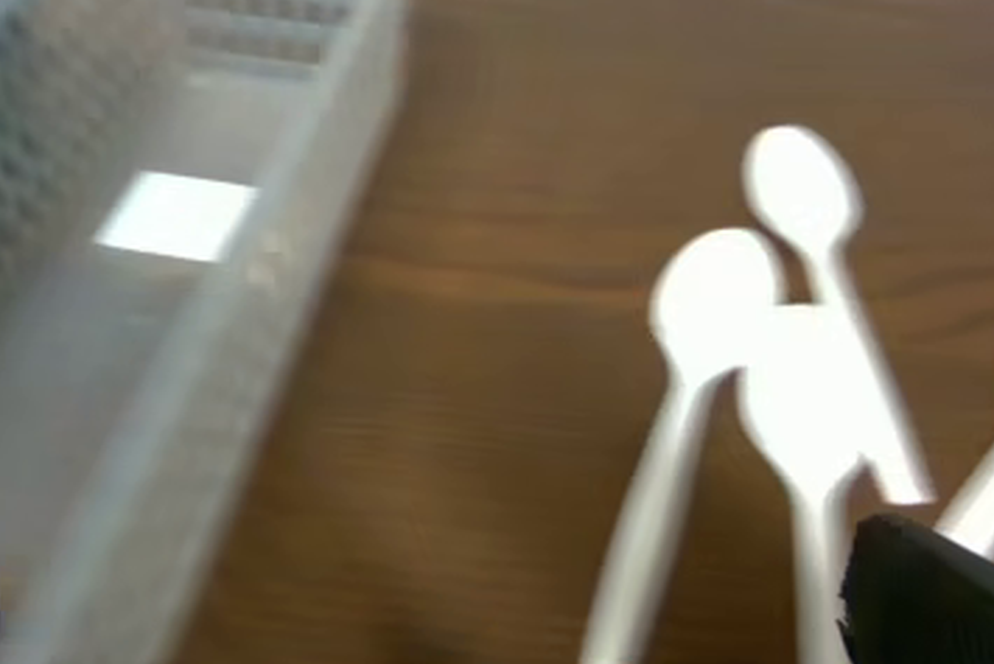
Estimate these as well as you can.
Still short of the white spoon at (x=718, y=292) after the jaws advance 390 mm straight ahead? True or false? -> False
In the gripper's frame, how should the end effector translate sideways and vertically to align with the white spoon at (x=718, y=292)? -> Right 4.4 in, down 3.0 in
